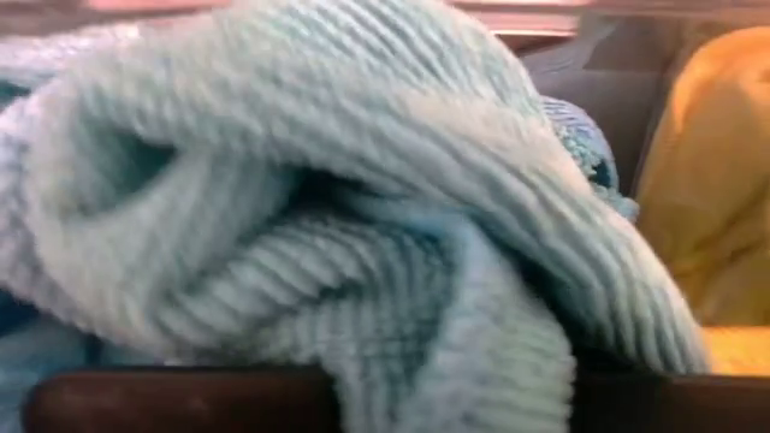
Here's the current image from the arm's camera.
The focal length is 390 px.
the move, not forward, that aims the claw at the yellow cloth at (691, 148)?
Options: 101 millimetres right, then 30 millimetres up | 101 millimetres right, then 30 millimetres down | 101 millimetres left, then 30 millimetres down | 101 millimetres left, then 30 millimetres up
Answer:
101 millimetres right, then 30 millimetres up
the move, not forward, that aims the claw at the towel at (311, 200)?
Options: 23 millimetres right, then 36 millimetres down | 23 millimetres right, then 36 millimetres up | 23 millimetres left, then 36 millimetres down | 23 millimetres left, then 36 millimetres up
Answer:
23 millimetres left, then 36 millimetres up
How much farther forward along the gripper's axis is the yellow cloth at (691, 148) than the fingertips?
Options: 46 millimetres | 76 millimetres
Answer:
46 millimetres
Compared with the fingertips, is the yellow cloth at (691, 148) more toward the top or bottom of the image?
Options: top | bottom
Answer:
top
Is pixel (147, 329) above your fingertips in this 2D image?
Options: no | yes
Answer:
no
